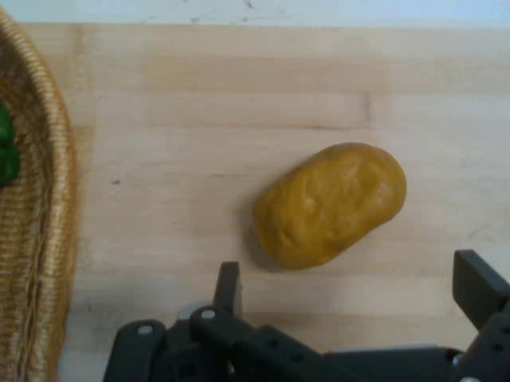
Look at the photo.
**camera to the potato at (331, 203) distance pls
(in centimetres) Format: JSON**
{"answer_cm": 25.8}

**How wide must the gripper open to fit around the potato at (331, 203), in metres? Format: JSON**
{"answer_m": 0.055}

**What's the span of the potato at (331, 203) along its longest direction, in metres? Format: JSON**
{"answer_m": 0.090}

